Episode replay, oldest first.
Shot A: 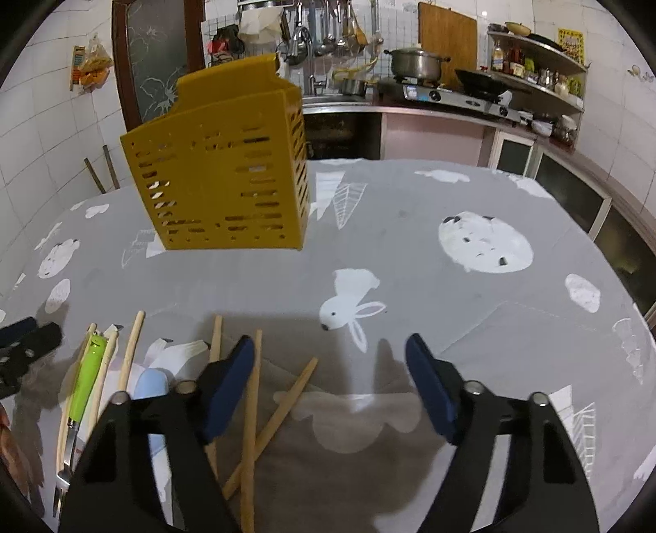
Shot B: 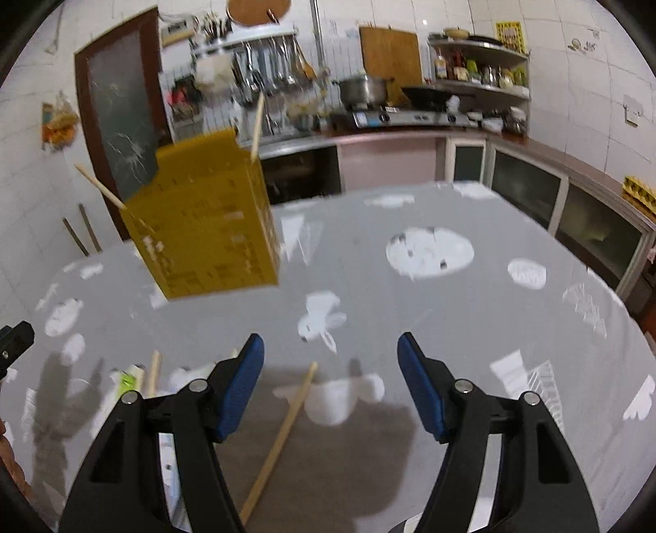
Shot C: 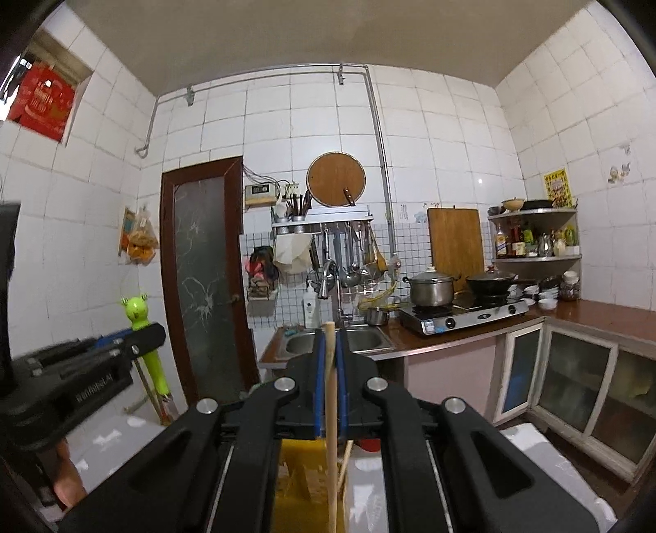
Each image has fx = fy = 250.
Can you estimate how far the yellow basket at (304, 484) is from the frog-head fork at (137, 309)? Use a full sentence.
As the crow flies, the frog-head fork at (137, 309) to the yellow basket at (304, 484) is 13.0 inches.
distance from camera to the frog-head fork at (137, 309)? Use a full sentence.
The depth of the frog-head fork at (137, 309) is 5.6 inches.
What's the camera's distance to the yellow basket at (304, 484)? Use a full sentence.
The distance between the lens and the yellow basket at (304, 484) is 10.6 inches.
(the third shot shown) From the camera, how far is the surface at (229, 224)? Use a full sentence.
Relative to the camera, the surface at (229, 224) sits at a depth of 59.1 inches.
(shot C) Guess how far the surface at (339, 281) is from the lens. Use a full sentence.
The distance from the camera to the surface at (339, 281) is 57.4 inches.
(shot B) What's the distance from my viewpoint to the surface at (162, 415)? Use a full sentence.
Seen from the camera, the surface at (162, 415) lies at a depth of 2.4 inches.
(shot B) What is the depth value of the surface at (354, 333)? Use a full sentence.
Along the camera's viewing axis, the surface at (354, 333) is 8.1 inches out.
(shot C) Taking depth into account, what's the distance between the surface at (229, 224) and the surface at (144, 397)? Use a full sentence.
The surface at (229, 224) and the surface at (144, 397) are 54.7 inches apart.
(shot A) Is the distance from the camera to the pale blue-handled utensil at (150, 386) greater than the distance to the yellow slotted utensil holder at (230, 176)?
no
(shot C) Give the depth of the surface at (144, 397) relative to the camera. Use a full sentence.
The surface at (144, 397) has a depth from the camera of 49.6 inches.
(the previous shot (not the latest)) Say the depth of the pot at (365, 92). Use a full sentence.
The pot at (365, 92) lies at roughly 38.5 inches from the camera.
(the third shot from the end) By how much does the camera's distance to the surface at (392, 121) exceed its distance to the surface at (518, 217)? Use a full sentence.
The distance from the camera to the surface at (392, 121) minus the distance to the surface at (518, 217) comes out to 23.8 inches.
